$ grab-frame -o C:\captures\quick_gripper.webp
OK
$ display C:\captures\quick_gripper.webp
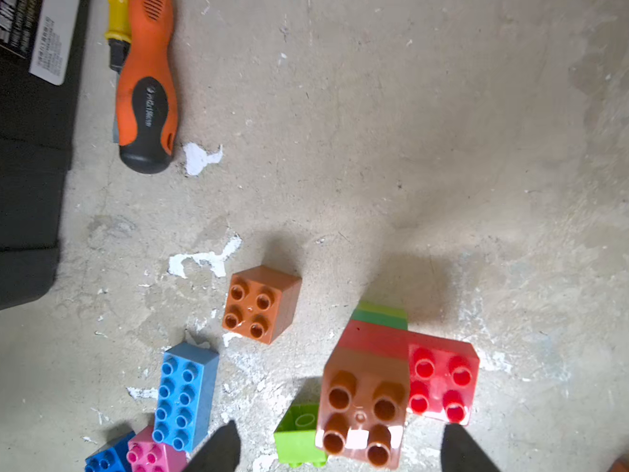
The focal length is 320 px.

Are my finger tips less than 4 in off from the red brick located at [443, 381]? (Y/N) Y
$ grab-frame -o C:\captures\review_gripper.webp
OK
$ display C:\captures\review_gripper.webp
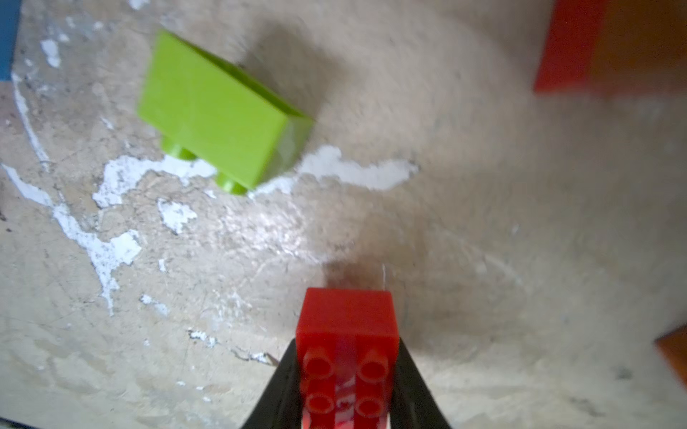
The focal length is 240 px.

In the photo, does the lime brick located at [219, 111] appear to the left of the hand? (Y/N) Y
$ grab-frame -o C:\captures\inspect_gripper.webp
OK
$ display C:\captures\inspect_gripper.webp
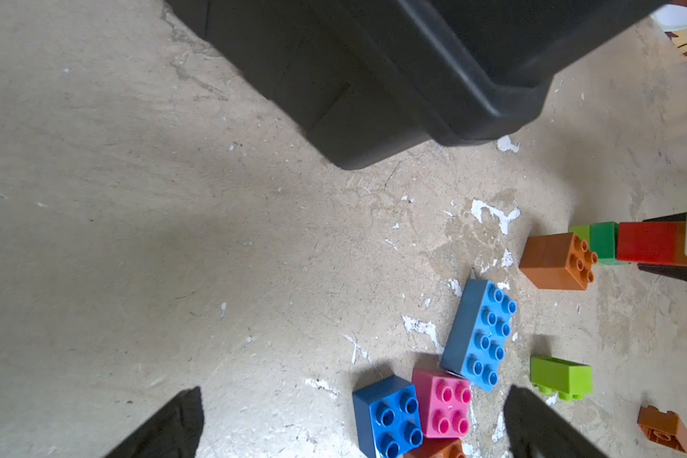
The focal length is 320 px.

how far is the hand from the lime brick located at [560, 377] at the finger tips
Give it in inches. 8.7
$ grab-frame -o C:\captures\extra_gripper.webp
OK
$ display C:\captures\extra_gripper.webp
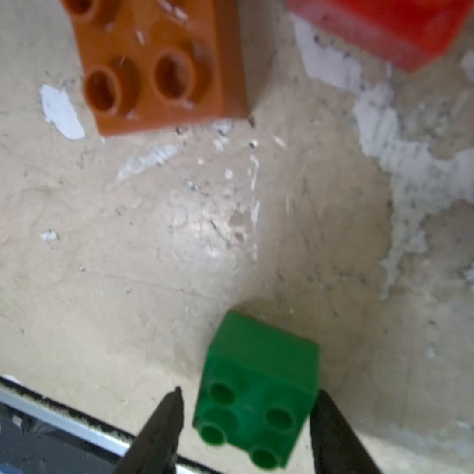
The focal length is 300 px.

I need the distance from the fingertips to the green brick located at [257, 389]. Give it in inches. 0.7
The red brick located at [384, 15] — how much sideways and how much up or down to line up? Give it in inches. right: 0.9, up: 3.8
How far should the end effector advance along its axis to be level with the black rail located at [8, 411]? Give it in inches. 1.6
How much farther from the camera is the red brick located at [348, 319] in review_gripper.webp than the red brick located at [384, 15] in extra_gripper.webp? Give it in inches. 1.1
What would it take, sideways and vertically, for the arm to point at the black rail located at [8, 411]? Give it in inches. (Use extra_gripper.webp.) left: 5.0, down: 2.3
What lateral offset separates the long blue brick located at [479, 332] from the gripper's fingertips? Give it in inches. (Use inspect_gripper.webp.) right: 3.2
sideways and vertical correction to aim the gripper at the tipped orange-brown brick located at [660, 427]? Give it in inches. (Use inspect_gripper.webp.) right: 12.3, down: 9.1
